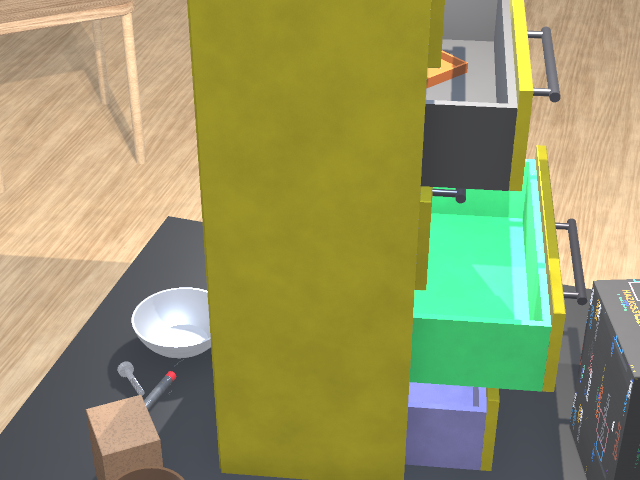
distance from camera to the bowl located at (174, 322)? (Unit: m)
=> It's roughly 1.49 m from the lens.
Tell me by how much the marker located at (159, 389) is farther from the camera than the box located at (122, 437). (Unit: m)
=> I'd say 0.19 m.
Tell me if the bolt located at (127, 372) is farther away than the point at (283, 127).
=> yes
